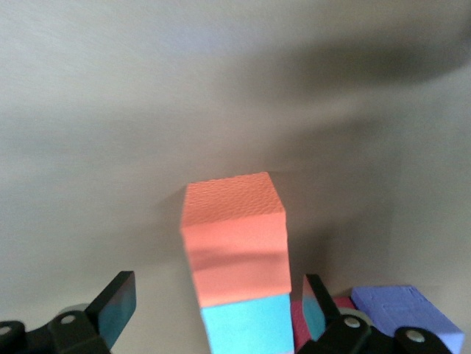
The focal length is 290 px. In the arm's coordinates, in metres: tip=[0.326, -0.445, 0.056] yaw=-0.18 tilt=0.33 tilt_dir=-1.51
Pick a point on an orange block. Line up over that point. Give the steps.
Orange block: at (234, 217)
Where the gripper would land: (219, 283)
Gap right in the picture ≈ 0.009 m
Gap up in the picture ≈ 0.043 m
Picture right, in the arm's axes = (cos(yaw), sin(yaw)) = (cos(-0.18), sin(-0.18)) = (0.984, -0.179)
Picture up, in the arm's axes = (-sin(yaw), cos(yaw)) = (0.179, 0.984)
Move = gap right × picture right + gap up × picture up = 0.009 × (0.984, -0.179) + 0.043 × (0.179, 0.984) = (0.017, 0.041) m
New position = tip + move = (0.326, -0.445) + (0.017, 0.041) = (0.343, -0.404) m
Length of the move = √(0.017² + 0.041²) = 0.044 m
Lined up before moving (within 0.02 m)? 0.044 ≥ 0.02, so no
